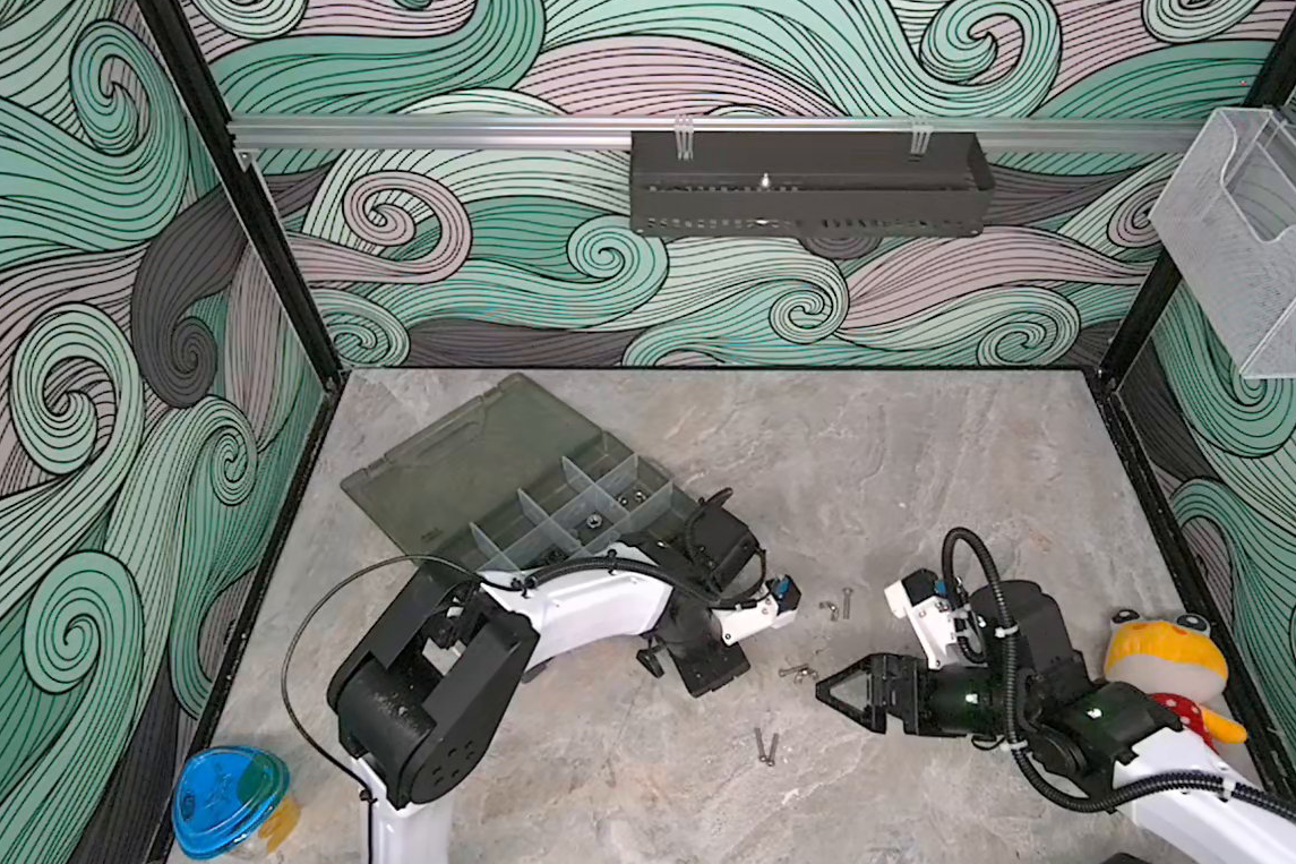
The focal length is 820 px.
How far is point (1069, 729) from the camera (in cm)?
59.4
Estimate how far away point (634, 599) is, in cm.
64.1
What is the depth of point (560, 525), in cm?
99.7
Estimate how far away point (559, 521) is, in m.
1.003
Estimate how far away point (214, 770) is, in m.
0.765
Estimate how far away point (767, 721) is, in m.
0.898
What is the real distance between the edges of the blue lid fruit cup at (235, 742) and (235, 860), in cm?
9.9
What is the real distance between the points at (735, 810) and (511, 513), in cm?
44.7
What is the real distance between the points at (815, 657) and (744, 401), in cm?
40.8
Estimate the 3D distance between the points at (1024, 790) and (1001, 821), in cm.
4.3
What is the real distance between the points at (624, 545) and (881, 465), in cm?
54.7
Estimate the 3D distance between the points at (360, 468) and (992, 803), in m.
0.863
